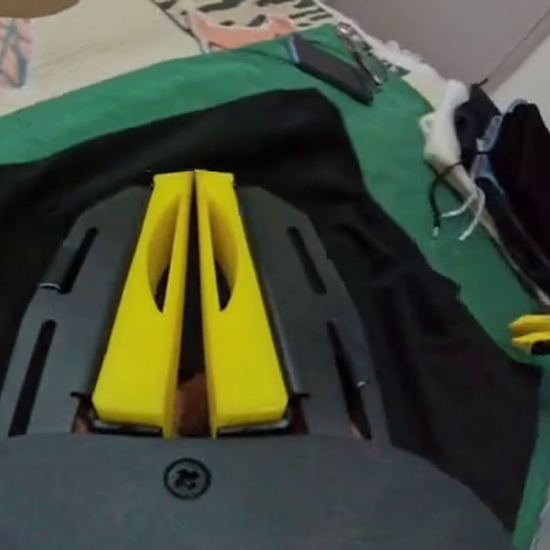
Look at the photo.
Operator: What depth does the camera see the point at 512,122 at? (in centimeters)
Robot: 70.0
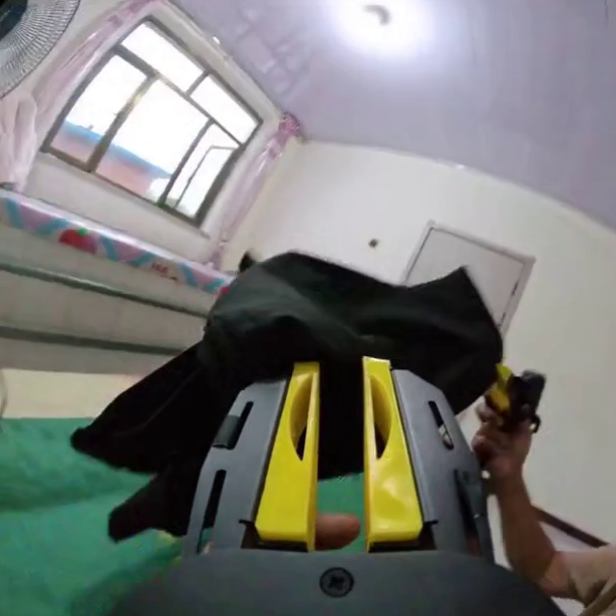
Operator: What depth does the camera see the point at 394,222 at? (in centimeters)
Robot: 338.1
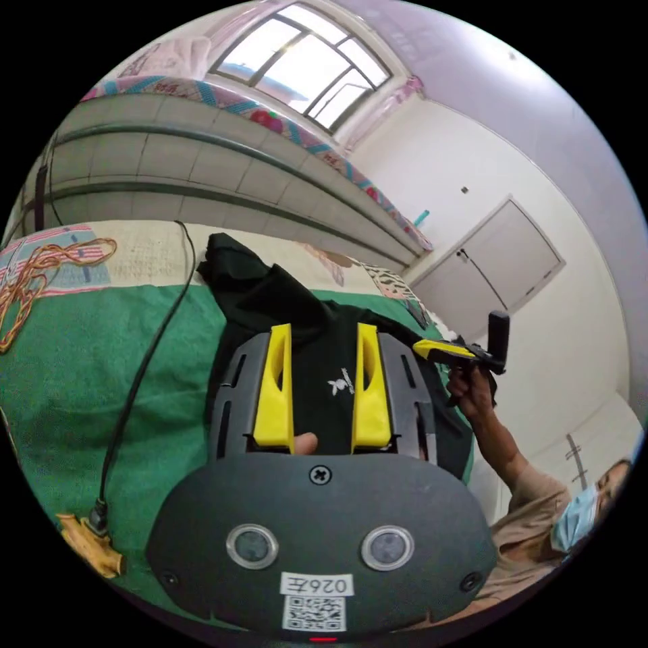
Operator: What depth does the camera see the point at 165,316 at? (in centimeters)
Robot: 22.1
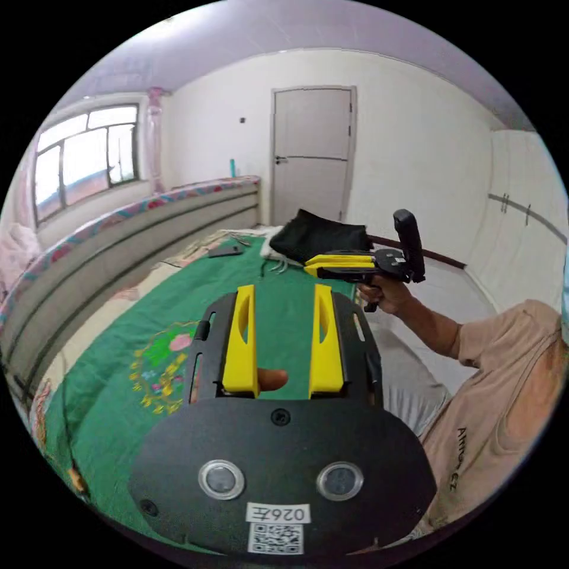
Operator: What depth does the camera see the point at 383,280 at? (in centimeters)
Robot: 24.9
